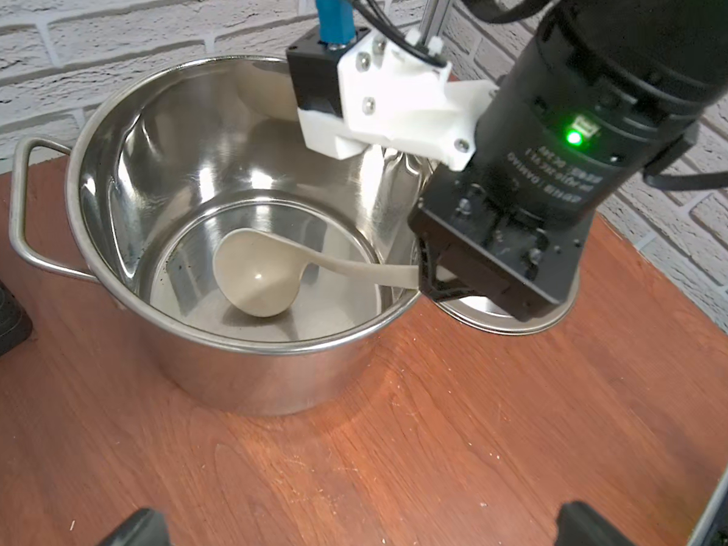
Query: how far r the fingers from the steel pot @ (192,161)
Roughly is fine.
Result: 38 cm in a straight line.
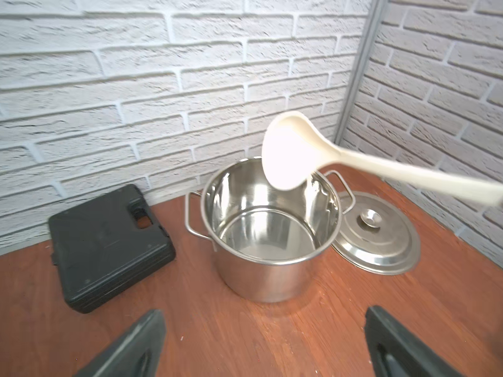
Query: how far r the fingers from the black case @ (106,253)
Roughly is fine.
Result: 45 cm in a straight line.
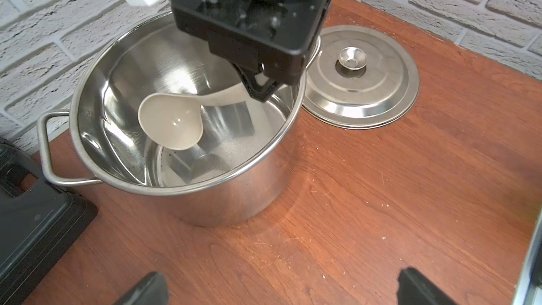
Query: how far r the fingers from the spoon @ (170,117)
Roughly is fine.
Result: 27 cm in a straight line.
